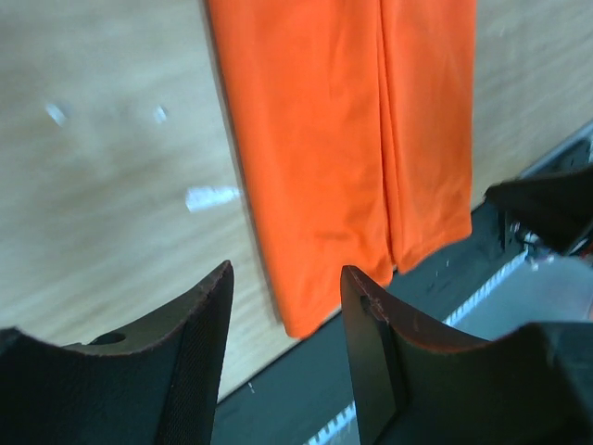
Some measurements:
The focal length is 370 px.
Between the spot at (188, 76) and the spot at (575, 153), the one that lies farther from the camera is the spot at (575, 153).
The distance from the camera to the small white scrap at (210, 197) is 21.8 centimeters.
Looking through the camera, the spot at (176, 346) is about 7.2 centimeters away.
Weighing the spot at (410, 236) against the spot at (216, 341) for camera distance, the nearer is the spot at (216, 341).
